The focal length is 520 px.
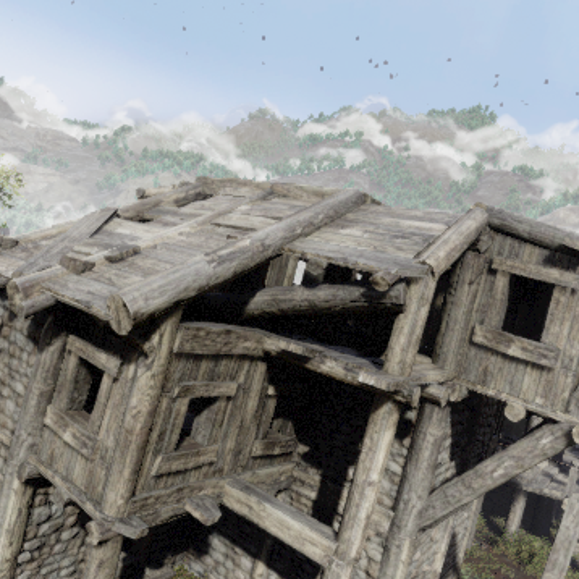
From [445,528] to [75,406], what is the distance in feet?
27.6

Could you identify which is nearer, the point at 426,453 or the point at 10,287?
the point at 10,287

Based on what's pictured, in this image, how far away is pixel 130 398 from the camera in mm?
7005

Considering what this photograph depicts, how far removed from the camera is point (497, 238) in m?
9.54

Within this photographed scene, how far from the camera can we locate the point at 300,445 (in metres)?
10.8

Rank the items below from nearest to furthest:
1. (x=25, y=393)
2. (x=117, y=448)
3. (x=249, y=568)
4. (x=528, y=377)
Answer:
(x=117, y=448)
(x=25, y=393)
(x=528, y=377)
(x=249, y=568)

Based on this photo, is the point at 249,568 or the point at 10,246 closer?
the point at 10,246

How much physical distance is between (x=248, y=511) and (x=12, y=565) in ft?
13.4

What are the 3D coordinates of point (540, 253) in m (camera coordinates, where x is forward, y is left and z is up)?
(9.15, -4.12, 0.54)

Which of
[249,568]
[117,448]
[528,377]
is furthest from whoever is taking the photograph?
[249,568]

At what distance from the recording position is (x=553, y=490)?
15866mm

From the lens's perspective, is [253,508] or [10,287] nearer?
[10,287]

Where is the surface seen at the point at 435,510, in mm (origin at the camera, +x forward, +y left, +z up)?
(9305, -2592, -4010)

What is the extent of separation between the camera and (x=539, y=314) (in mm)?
13065

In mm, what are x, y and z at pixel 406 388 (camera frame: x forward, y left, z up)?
(7540, -1648, -1466)

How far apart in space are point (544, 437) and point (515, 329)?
5.11 metres

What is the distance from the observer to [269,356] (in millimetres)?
9138

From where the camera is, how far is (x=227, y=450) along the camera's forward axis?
8.84 meters

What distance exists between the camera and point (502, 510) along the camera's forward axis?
1898 centimetres

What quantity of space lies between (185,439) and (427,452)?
172 inches

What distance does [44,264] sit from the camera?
8386 mm

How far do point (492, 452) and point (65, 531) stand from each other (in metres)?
12.0

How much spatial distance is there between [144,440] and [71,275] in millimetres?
2852
